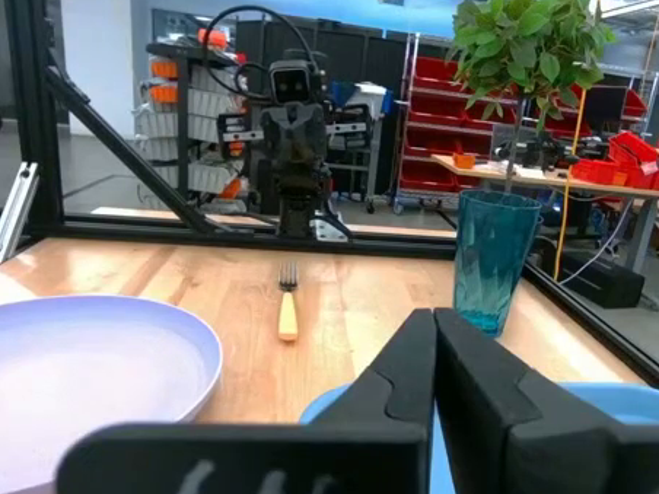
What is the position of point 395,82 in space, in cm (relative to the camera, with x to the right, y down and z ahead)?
(59.2, -145.0, 411.8)

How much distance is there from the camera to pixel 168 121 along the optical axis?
98.75 inches

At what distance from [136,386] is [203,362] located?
52 millimetres

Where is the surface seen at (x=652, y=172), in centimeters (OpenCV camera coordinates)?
(173.7, -40.1, 235.4)

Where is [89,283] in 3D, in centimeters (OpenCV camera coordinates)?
(-26.9, 4.1, 56.9)

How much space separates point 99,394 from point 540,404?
0.387m

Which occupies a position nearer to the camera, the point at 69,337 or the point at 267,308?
the point at 69,337

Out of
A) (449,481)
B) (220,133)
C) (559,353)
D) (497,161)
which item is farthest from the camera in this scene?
(497,161)

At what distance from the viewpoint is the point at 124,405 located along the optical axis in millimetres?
366

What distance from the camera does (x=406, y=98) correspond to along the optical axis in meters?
4.070

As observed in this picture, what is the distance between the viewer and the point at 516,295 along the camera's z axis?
0.626 meters

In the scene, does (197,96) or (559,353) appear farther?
(197,96)

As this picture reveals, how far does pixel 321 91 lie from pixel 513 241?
0.299 m

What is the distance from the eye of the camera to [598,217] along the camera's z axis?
134.11 inches

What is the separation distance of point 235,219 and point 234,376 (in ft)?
1.573

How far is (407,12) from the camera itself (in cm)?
465.7

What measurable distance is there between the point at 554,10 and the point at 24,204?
28.43 inches

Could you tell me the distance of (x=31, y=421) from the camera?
0.346m

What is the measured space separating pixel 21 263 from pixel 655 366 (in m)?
0.719

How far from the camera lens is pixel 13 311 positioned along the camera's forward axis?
434mm

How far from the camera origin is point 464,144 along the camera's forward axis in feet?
13.386

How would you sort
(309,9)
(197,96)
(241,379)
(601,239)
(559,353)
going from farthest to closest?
(309,9) > (601,239) > (197,96) > (559,353) > (241,379)

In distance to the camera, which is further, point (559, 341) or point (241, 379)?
point (559, 341)
